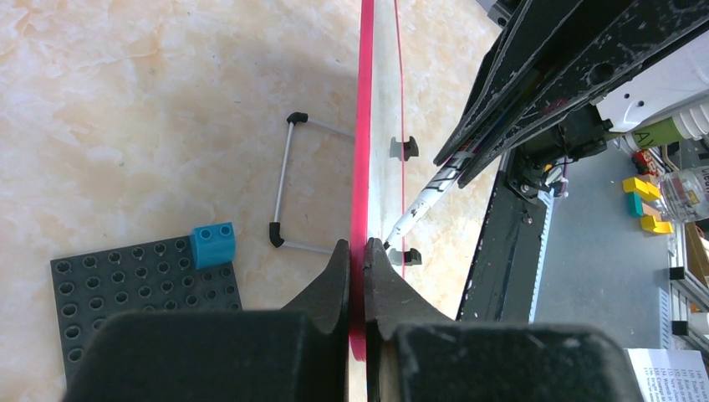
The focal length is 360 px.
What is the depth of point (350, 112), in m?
0.463
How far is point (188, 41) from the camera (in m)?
0.379
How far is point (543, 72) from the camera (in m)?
0.159
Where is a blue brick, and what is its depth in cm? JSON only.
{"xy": [211, 244], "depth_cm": 29.6}
